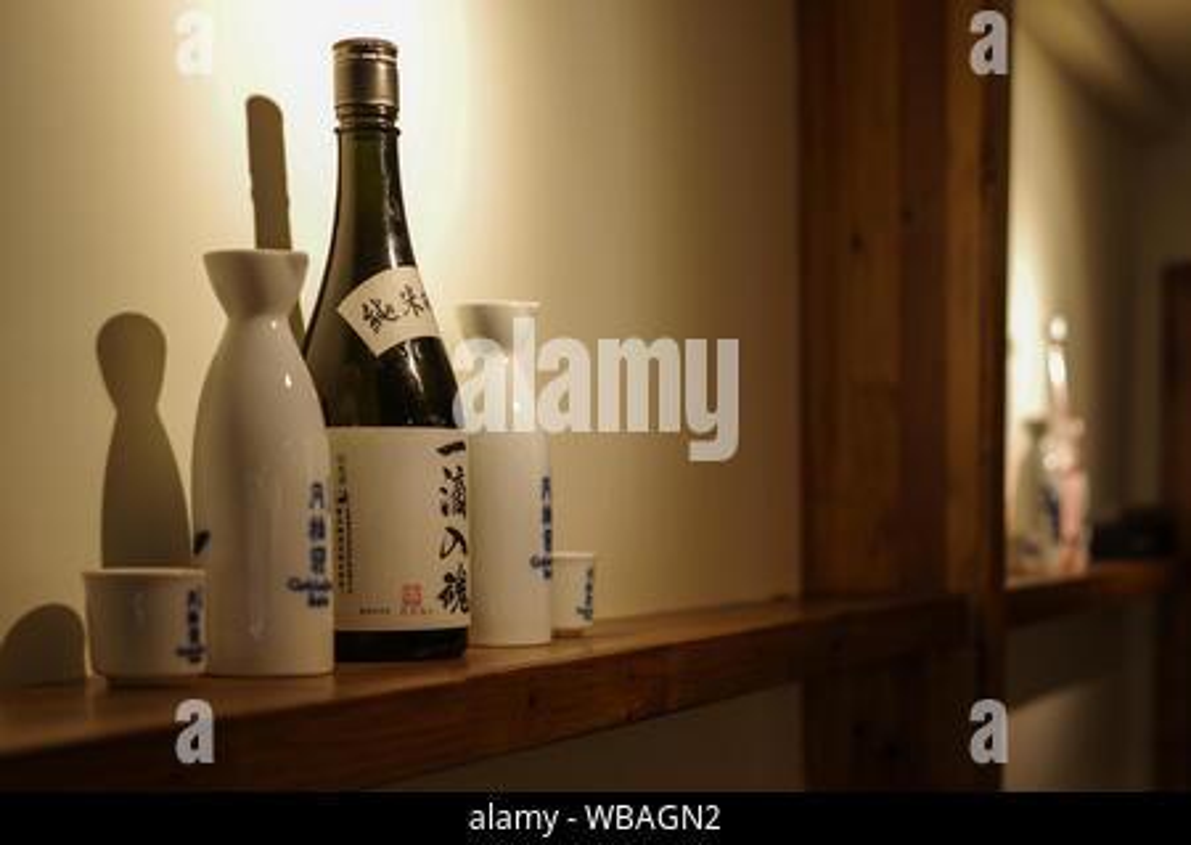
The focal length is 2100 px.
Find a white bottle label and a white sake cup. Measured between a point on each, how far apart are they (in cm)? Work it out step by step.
White bottle label: pixel (400, 528), depth ≈ 103.4 cm
White sake cup: pixel (146, 623), depth ≈ 94.3 cm
Gap in the image plane ≈ 11.3 cm
Depth gap = 103.4 - 94.3 = 9.1 cm
Distance = √(gap in the image plane² + depth gap²) = √(11.3² + 9.1²) = 14.5 cm
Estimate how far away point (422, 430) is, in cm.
104.4
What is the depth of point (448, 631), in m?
1.059
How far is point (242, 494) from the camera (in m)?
0.974
